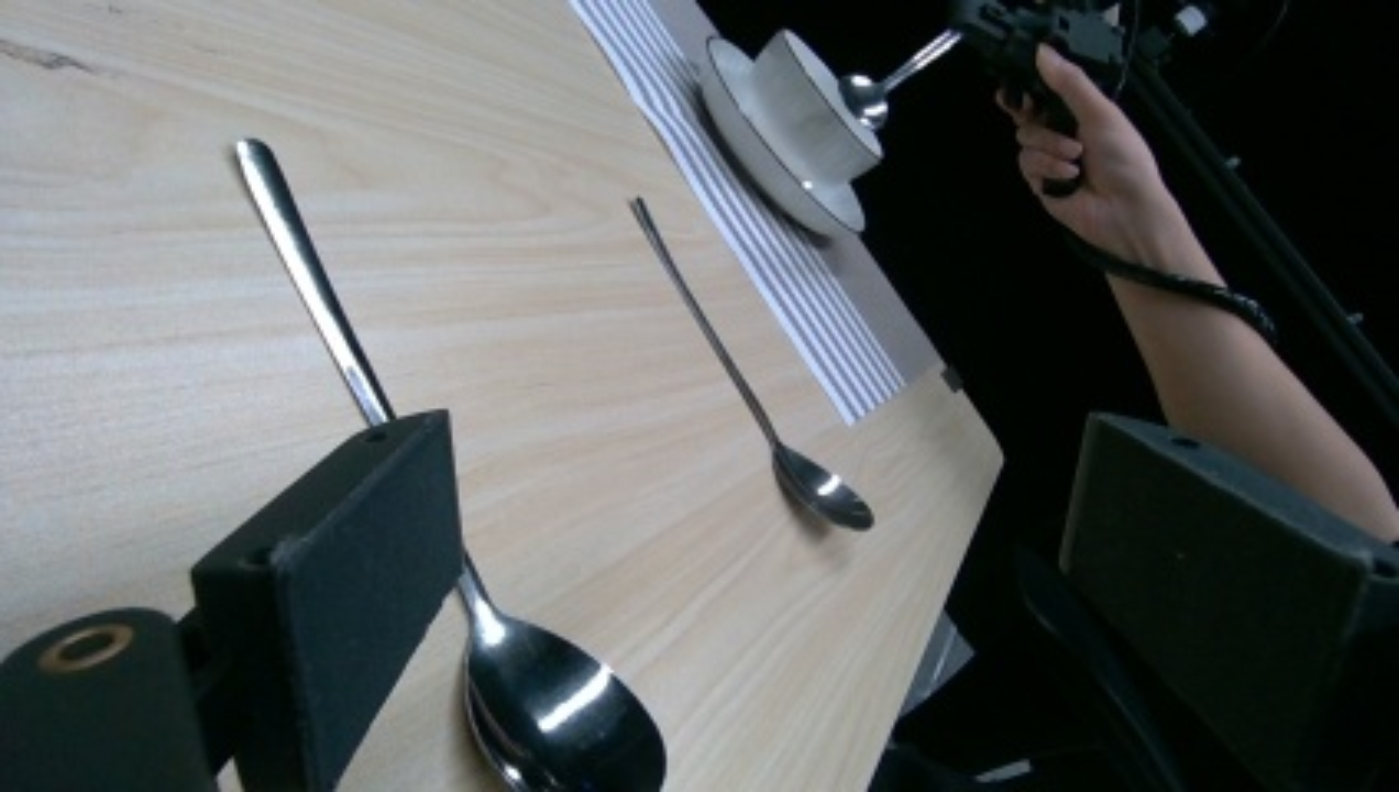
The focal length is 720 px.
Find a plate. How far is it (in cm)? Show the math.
Location: (819, 206)
Opposite edges: (709, 68), (841, 233)
Size in the image = √((841 - 709)² + (233 - 68)²) = 211 px
True size ≈ 14.2 cm
Depth = focal length · true size / size in the image = 720 · 14.2 / 211 = 48.5 cm
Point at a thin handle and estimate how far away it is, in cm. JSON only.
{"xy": [638, 206], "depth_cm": 34.1}
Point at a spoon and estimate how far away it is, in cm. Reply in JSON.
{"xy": [565, 730], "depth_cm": 14.7}
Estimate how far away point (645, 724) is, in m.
0.155
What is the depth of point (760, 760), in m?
0.202
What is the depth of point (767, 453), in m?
0.304
